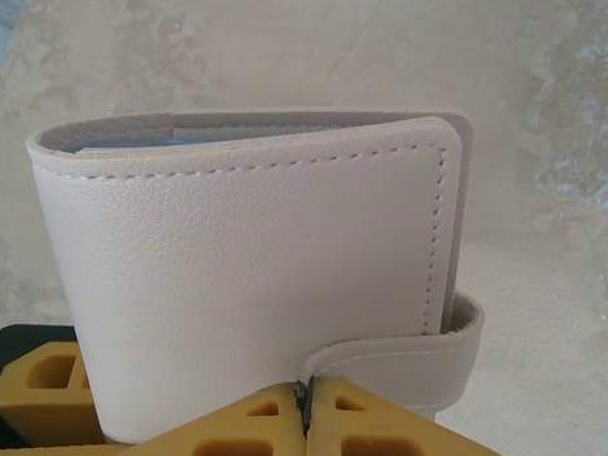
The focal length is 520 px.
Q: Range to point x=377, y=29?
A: 31.0cm.
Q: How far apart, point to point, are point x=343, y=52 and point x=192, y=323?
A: 26.5cm.
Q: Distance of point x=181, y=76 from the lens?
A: 38.3cm.
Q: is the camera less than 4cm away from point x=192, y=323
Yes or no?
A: No.
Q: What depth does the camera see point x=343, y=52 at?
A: 31.9cm.
